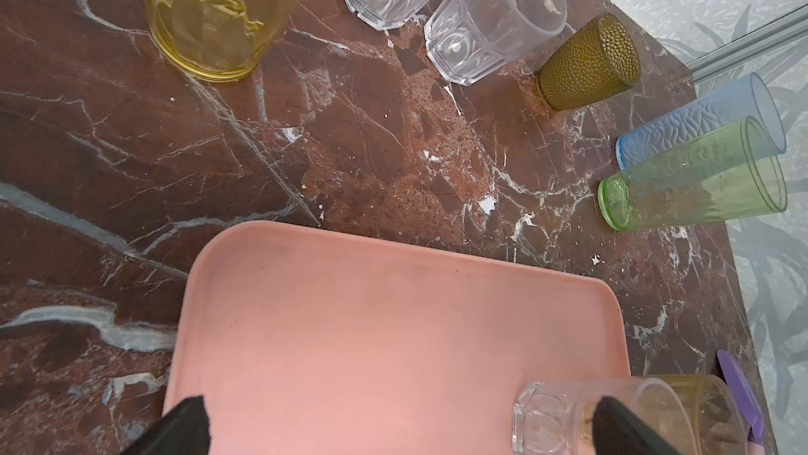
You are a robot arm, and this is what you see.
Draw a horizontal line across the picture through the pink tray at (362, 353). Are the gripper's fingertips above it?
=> No.
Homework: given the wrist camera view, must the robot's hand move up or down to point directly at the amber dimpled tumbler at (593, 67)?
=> Up.
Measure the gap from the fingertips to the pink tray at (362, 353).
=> Approx. 0.145 metres.
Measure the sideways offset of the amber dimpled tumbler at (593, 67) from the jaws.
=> 0.182 metres to the right.
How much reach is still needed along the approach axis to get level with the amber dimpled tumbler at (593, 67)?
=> Approx. 0.310 metres.
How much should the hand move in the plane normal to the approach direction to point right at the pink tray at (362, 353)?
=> 0.023 metres to the left and 0.092 metres down.
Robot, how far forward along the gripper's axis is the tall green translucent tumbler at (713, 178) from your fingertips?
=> Approx. 0.252 metres.
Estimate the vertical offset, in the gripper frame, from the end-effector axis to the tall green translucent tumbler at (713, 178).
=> 0.047 metres down.
